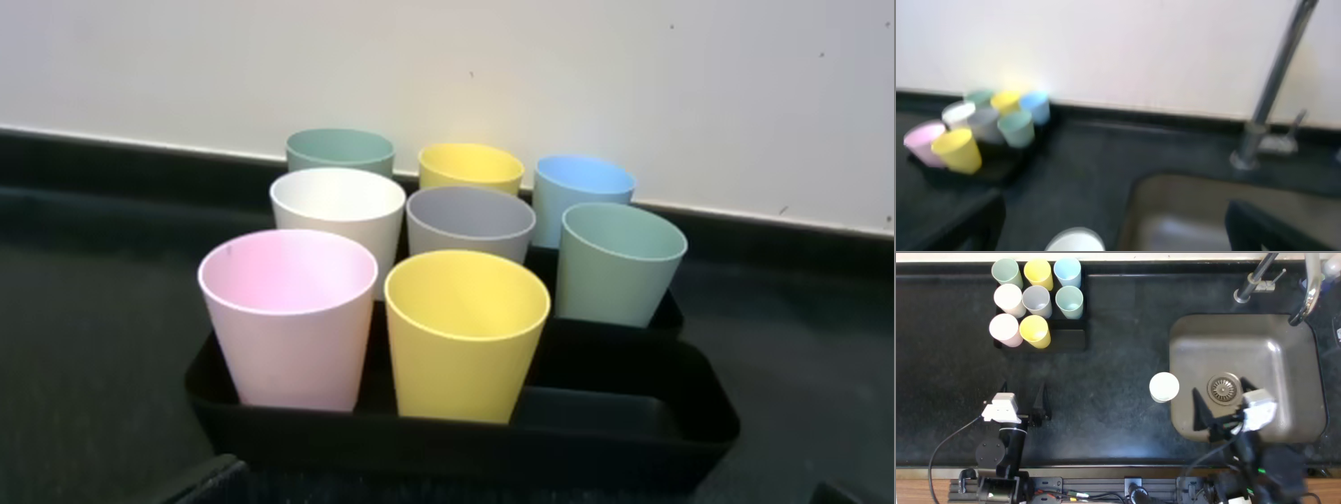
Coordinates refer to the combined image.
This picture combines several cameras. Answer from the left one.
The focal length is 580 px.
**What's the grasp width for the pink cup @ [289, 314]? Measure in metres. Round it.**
roughly 0.07 metres

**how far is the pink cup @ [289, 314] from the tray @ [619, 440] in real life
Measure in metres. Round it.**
About 0.15 metres.

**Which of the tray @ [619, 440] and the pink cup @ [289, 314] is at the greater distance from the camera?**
The tray is further away.

